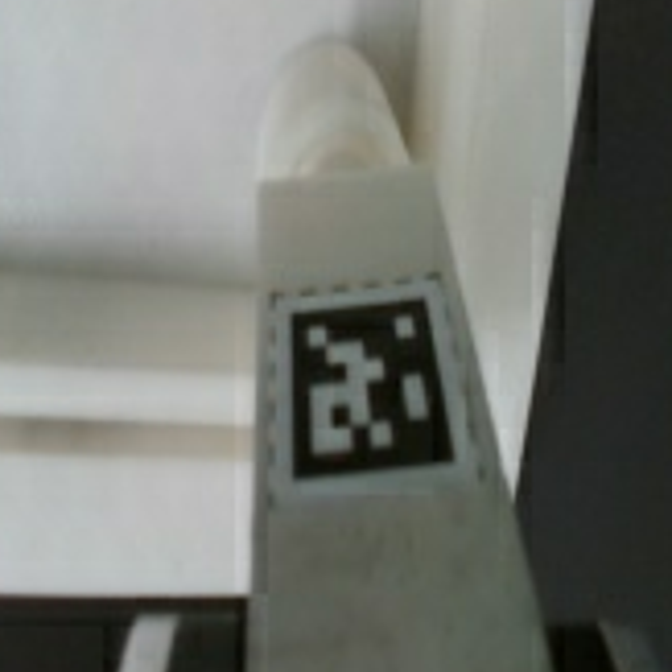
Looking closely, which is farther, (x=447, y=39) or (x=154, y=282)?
(x=154, y=282)

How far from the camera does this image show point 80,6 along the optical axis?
13.7 centimetres

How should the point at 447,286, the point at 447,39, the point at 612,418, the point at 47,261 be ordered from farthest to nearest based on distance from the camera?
the point at 612,418, the point at 47,261, the point at 447,39, the point at 447,286

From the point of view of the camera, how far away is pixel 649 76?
0.161 meters

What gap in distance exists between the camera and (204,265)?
155mm

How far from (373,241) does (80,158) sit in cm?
8.2

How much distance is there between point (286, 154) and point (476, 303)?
0.045 m

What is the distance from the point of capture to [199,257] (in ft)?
0.506

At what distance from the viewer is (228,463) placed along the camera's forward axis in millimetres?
142

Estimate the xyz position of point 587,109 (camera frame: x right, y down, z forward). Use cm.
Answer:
(6.2, -3.2, 16.1)

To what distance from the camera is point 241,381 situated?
0.448 ft

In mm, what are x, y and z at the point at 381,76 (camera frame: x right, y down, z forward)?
(10, -34, 149)

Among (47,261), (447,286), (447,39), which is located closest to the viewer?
(447,286)

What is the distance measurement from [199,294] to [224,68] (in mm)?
30

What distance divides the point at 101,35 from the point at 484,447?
10.3cm

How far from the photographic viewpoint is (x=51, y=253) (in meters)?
0.149

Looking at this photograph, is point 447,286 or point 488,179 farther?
point 488,179

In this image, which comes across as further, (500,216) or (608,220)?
(608,220)

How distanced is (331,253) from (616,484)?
0.134 metres

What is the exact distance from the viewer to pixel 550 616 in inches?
7.94

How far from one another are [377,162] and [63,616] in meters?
0.116

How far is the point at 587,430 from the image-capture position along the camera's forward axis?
0.610 ft

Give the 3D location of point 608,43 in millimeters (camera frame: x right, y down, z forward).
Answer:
(66, -40, 157)
